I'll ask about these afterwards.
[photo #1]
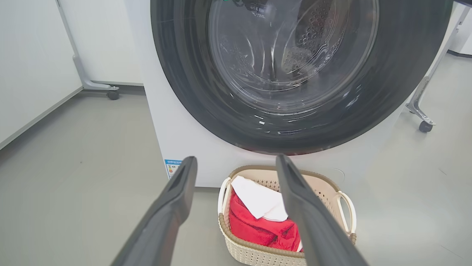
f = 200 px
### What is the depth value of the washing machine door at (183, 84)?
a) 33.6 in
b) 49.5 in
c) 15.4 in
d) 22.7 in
c

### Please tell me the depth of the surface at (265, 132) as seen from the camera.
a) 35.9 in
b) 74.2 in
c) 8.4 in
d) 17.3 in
d

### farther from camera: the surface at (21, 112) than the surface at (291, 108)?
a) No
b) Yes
b

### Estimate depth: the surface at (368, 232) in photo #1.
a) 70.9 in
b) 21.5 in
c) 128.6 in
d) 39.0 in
b

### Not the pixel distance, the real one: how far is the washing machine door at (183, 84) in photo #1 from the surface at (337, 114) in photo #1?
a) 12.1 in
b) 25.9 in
a

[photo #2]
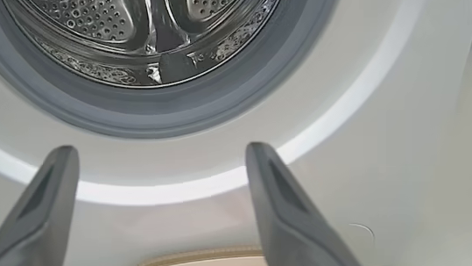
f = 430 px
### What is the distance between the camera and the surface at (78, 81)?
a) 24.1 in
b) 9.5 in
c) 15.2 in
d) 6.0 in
c

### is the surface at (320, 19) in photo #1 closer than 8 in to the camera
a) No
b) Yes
a

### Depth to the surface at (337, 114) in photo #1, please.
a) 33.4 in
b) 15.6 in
b

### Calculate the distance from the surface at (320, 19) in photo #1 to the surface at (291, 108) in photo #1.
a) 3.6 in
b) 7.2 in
b

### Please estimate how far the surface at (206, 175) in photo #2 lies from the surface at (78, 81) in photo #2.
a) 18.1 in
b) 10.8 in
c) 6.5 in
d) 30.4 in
c

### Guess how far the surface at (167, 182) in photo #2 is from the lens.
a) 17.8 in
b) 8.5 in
a

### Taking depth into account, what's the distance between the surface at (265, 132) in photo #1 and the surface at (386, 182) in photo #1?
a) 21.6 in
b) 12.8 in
a

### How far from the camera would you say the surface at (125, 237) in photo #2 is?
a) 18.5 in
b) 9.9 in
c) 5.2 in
a

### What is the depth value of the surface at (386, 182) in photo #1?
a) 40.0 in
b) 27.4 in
b

